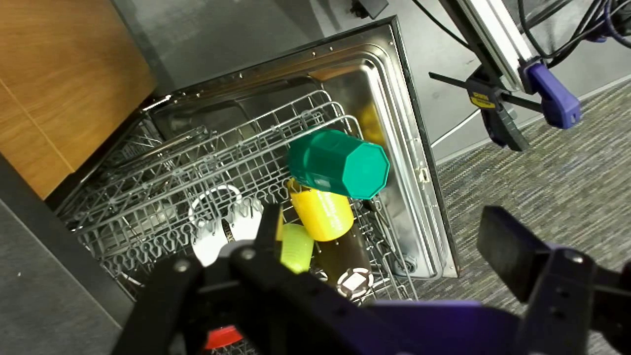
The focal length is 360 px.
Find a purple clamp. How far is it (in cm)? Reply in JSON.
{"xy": [559, 102], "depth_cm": 38.8}
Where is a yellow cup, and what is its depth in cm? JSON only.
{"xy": [323, 207], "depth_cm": 55.2}
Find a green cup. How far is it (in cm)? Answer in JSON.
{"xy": [338, 164], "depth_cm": 40.5}
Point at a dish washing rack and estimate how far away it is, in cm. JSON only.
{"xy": [139, 212], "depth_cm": 48.5}
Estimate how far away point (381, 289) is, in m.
0.759
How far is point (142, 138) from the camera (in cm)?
83.2
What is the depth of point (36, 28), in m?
0.504
